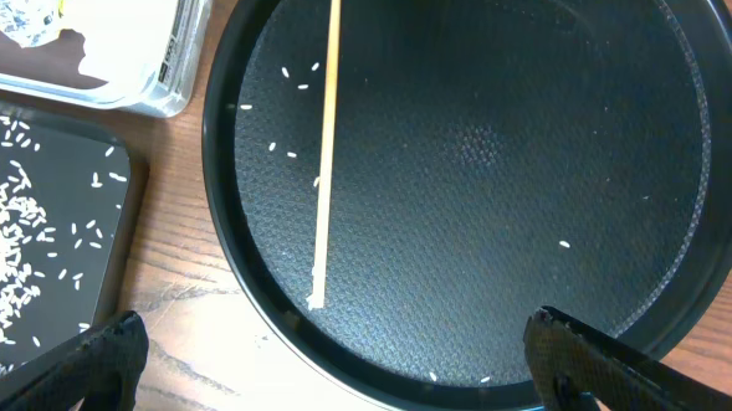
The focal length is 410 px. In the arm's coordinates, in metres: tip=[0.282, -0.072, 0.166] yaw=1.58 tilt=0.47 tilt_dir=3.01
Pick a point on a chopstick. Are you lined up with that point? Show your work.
Chopstick: pixel (316, 298)
Where the gripper would land: (316, 242)
Offset right in the image: about 0.001 m
Offset up in the image: about -0.038 m
Image right, in the arm's axes = (cos(yaw), sin(yaw)) = (cos(1.58), sin(1.58)) = (-0.009, 1.000)
Image up, in the arm's axes = (-sin(yaw), cos(yaw)) = (-1.000, -0.009)
Move = offset right * image right + offset up * image up = 0.001 * (-0.009, 1.000) + (-0.038) * (-1.000, -0.009) = (0.038, 0.001) m
Target = tip + move = (0.282, -0.072) + (0.038, 0.001) = (0.320, -0.071) m
Length of the move = sqrt(0.038^2 + 0.001^2) = 0.038 m
Lined up (within 0.02 m)? 0.038 >= 0.02, so no
